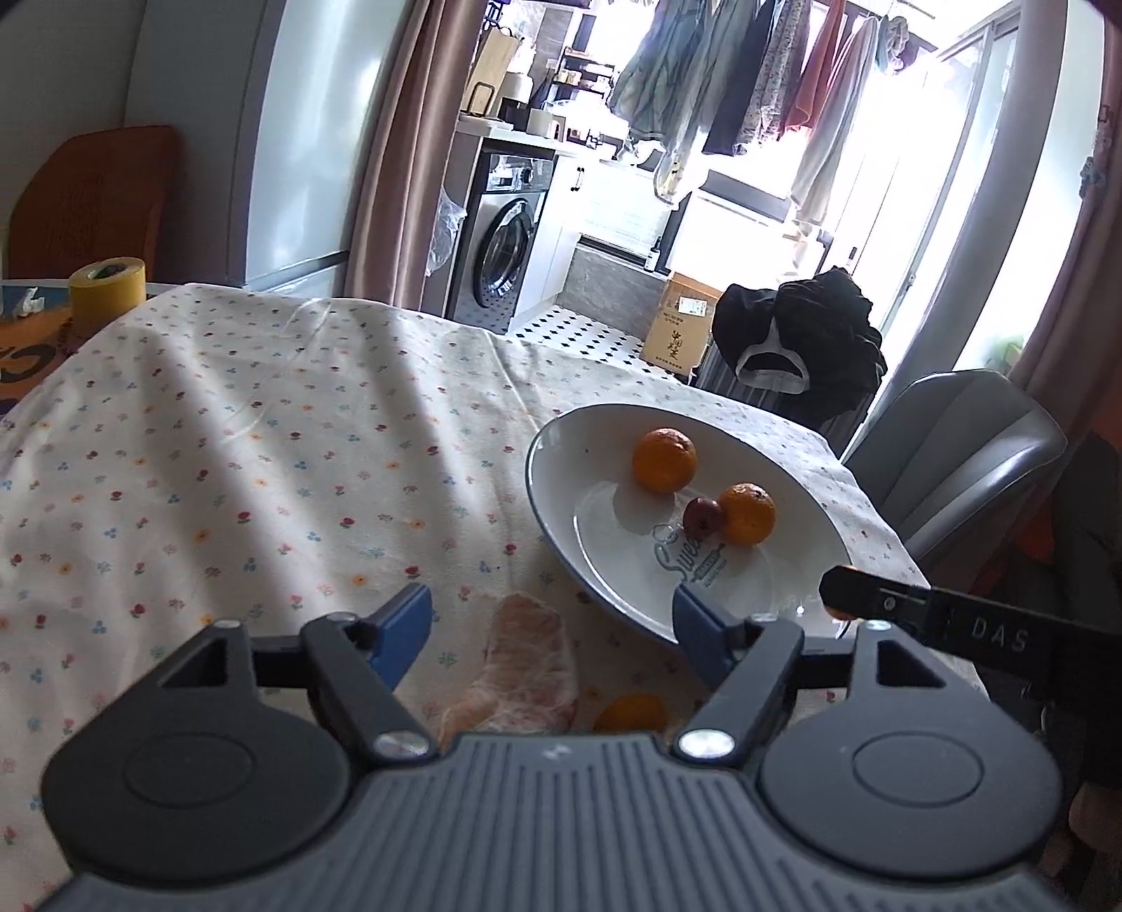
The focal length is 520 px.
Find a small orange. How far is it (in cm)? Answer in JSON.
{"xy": [664, 460], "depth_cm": 32.2}
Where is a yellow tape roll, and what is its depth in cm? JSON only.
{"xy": [123, 276], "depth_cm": 30.9}
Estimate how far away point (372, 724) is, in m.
0.061
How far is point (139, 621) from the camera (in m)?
0.164
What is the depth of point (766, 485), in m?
0.340
